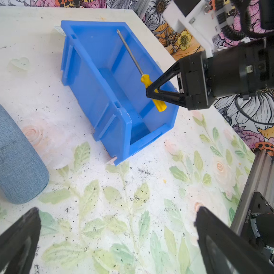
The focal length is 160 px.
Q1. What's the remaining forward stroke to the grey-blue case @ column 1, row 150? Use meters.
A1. 0.118m

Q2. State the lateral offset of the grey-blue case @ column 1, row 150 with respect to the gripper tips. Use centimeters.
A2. 15.6cm to the left

